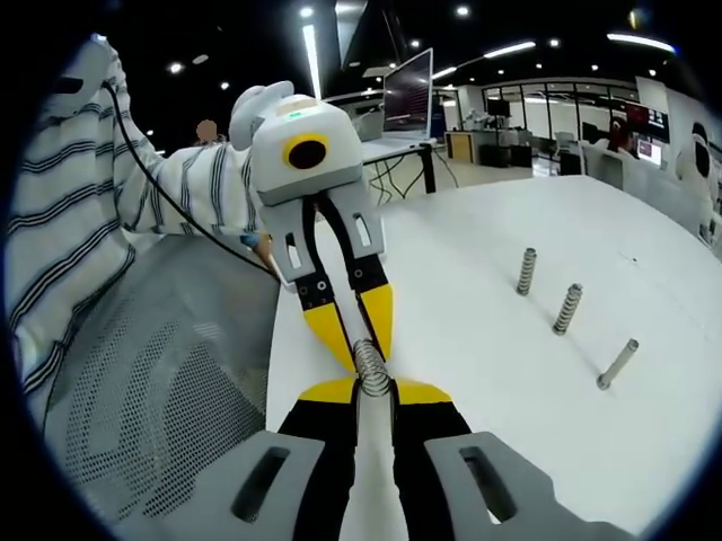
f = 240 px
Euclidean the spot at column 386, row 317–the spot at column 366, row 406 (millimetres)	92
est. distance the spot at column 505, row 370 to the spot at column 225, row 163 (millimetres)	349
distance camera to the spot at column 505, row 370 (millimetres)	177
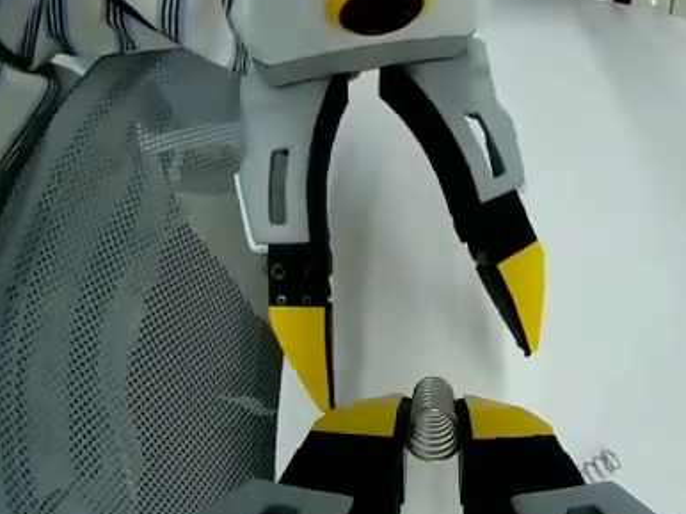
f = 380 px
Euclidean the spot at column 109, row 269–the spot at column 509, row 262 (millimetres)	211
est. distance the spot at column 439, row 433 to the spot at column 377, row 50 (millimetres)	121
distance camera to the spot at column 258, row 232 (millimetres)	133
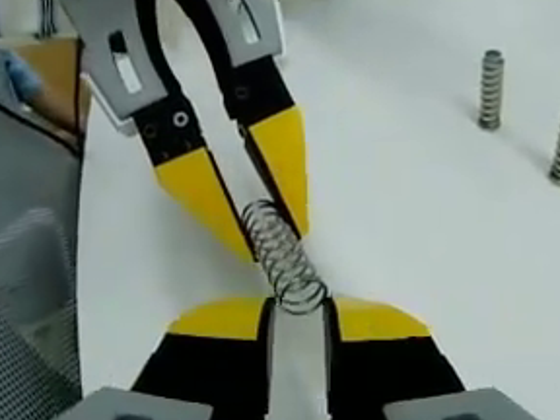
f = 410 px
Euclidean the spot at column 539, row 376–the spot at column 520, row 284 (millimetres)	51
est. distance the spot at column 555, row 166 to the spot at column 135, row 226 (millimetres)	280
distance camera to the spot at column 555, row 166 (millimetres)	210
